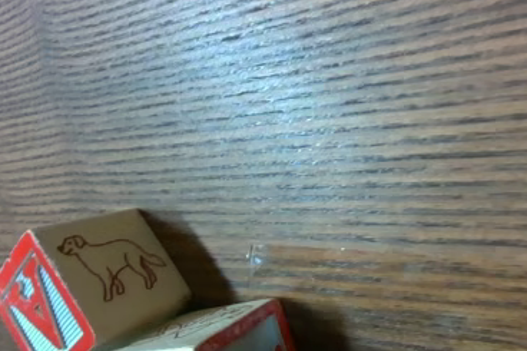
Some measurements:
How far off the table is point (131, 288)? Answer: Roughly 16 millimeters.
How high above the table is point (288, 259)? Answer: Roughly 0 millimeters.
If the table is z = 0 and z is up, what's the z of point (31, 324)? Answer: Roughly 30 millimeters.
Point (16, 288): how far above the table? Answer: Roughly 30 millimeters.
